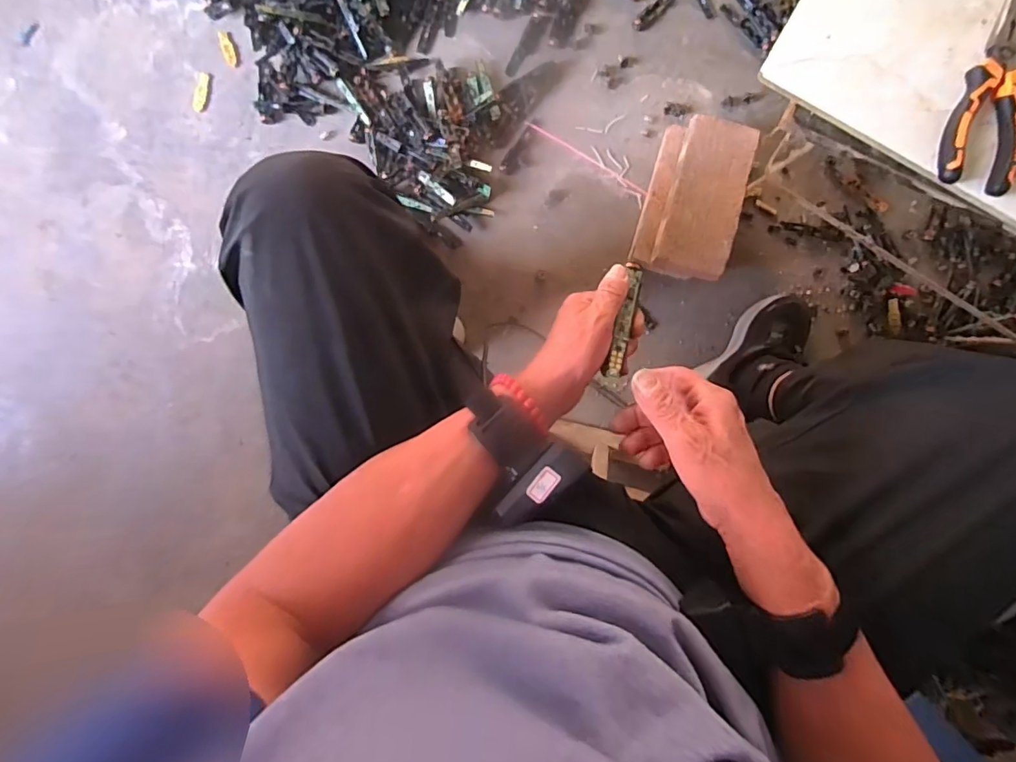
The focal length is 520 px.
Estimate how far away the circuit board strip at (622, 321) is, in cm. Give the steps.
Opposite edges: (639, 267), (610, 378)
Actual span ≈ 9.3 cm
Span in the image = √((639 - 610)² + (378 - 267)²) = 115 px
Depth = focal length × actual span / span in the image = 520 × 9.3 / 115 = 42.1 cm
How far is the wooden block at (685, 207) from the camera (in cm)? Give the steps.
Opposite edges: (718, 117), (674, 278)
Actual span ≈ 25.6 cm
Span in the image = √((718 - 674)² + (278 - 117)²) = 167 px
Depth = focal length × actual span / span in the image = 520 × 25.6 / 167 = 79.7 cm
